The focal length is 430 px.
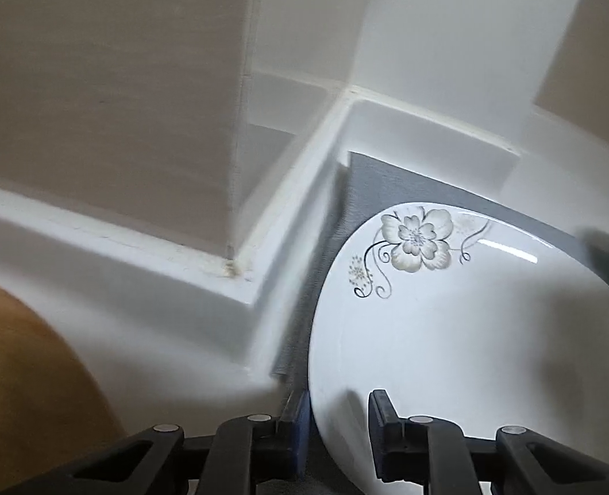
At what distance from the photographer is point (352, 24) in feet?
0.818

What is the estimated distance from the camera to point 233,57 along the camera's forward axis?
11.5 cm

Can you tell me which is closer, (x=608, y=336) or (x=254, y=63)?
(x=254, y=63)

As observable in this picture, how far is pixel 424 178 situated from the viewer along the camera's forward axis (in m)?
0.311

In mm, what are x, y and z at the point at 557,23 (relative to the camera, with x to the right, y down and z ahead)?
(179, -174, 249)

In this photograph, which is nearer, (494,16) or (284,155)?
(284,155)

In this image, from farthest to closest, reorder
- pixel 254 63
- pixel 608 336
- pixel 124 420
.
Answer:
1. pixel 608 336
2. pixel 124 420
3. pixel 254 63

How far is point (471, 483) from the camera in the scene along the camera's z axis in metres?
0.066

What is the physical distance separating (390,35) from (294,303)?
0.703 ft

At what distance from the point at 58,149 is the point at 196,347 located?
107 mm

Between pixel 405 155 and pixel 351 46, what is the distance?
10.4 centimetres

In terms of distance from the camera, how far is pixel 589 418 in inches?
6.93

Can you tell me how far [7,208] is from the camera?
17.8cm

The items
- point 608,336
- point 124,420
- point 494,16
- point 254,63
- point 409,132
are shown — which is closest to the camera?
point 254,63

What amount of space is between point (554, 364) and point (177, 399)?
19.7cm

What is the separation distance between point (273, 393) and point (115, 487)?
4.89 inches

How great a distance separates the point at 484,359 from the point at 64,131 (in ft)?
0.733

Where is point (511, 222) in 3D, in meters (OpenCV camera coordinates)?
(0.159, -0.023, 0.308)

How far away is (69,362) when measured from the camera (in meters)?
0.167

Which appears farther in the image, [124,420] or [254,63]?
[124,420]

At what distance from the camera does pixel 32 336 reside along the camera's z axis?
17.0 centimetres

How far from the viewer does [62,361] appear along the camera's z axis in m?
0.166

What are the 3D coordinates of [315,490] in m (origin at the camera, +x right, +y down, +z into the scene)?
(0.003, 0.092, 0.145)
